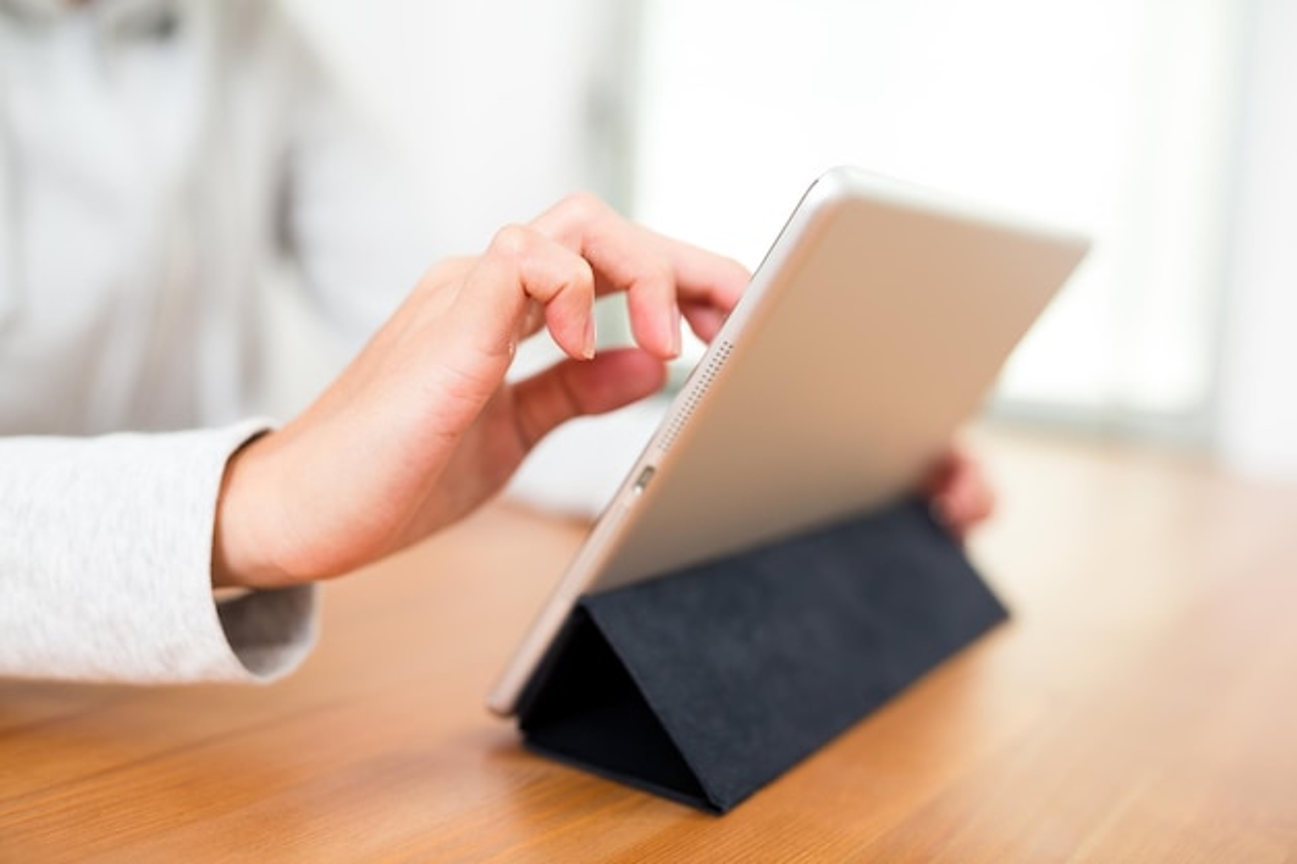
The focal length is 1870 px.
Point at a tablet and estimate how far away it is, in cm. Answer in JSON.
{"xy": [819, 384], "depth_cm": 51.9}
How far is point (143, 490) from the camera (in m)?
0.497
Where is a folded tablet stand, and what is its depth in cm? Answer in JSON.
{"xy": [755, 655], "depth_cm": 52.0}
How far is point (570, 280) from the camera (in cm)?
47.5
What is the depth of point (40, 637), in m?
0.497
